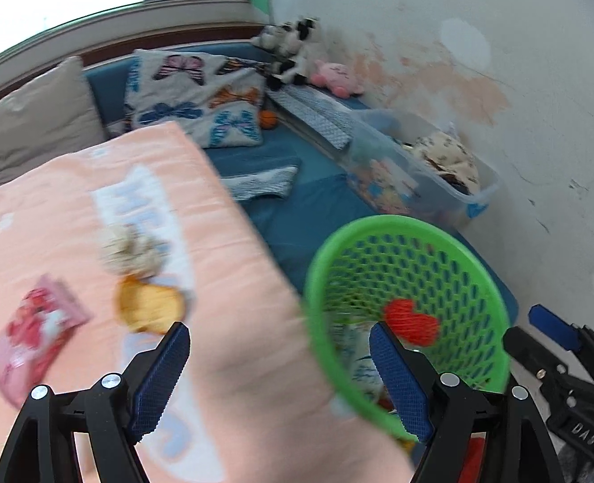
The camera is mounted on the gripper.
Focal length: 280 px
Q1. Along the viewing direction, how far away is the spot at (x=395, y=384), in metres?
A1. 0.085

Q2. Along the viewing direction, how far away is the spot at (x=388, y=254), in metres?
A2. 0.370

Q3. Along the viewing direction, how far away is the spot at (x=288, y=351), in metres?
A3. 0.214

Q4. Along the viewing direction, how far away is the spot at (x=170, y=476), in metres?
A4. 0.128

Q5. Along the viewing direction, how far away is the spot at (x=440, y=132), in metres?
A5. 0.663

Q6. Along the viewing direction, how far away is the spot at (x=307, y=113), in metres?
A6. 1.004

